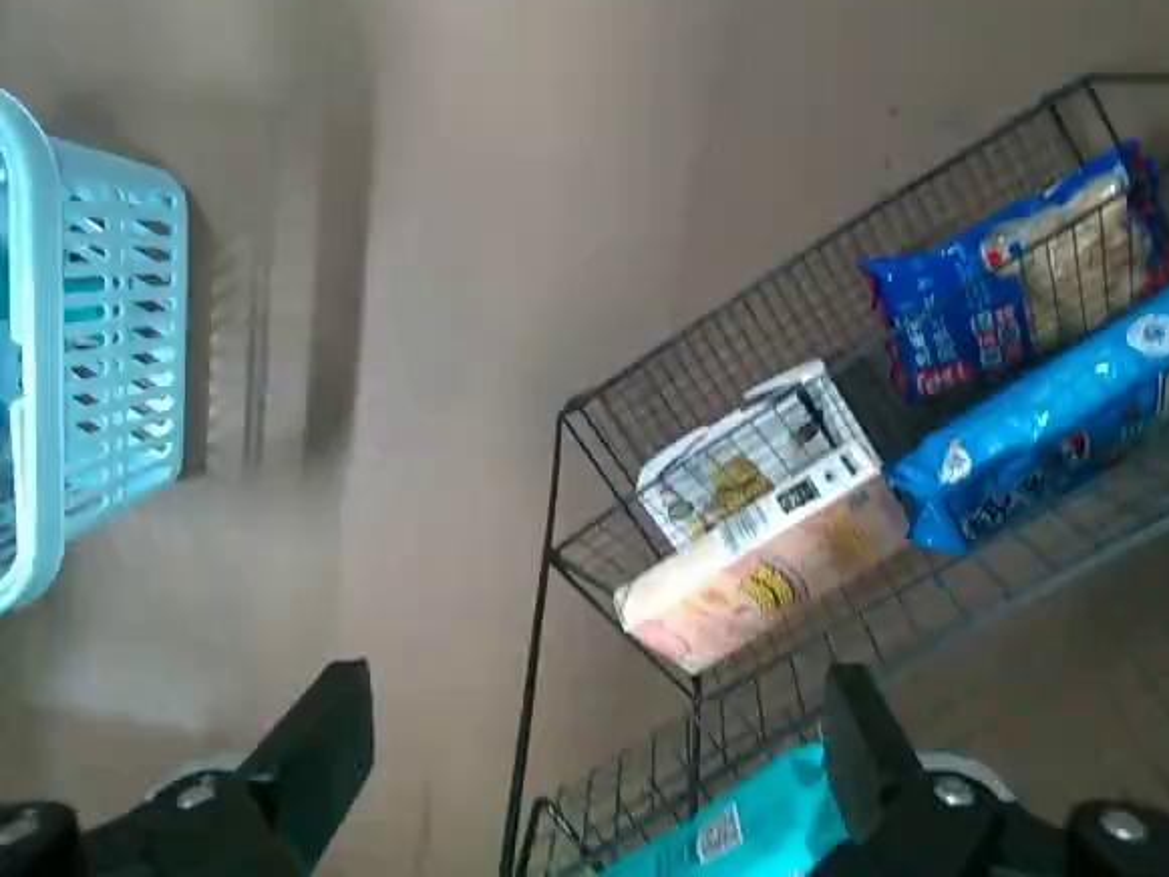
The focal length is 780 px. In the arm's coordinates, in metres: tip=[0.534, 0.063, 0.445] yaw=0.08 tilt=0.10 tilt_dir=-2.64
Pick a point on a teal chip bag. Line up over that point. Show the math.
Teal chip bag: pixel (775, 825)
Where the gripper would land: (692, 378)
Offset right in the picture: about 0.041 m
Offset up in the picture: about -0.083 m
Picture right, in the arm's axes = (cos(yaw), sin(yaw)) = (cos(0.08), sin(0.08)) = (0.997, 0.080)
Picture up, in the arm's axes = (-sin(yaw), cos(yaw)) = (-0.080, 0.997)
Move = offset right * picture right + offset up * picture up = 0.041 * (0.997, 0.080) + (-0.083) * (-0.080, 0.997) = (0.048, -0.079) m
Goal = tip + move = (0.534, 0.063) + (0.048, -0.079) = (0.582, -0.016) m
Distance to move = sqrt(0.048^2 + (-0.079)^2) = 0.092 m
Lined up before moving (within 0.02 m)? 0.092 >= 0.02, so no
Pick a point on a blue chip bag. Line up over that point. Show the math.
Blue chip bag: pixel (1137, 375)
Where the gripper would land: (692, 378)
Offset right in the picture: about 0.215 m
Offset up in the picture: about 0.031 m
Picture right, in the arm's axes = (cos(yaw), sin(yaw)) = (cos(0.08), sin(0.08)) = (0.997, 0.080)
Picture up, in the arm's axes = (-sin(yaw), cos(yaw)) = (-0.080, 0.997)
Move = offset right * picture right + offset up * picture up = 0.215 * (0.997, 0.080) + 0.031 * (-0.080, 0.997) = (0.212, 0.048) m
Goal = tip + move = (0.534, 0.063) + (0.212, 0.048) = (0.746, 0.111) m
Distance to move = sqrt(0.212^2 + 0.048^2) = 0.217 m
Lined up before moving (within 0.02 m)? 0.217 >= 0.02, so no
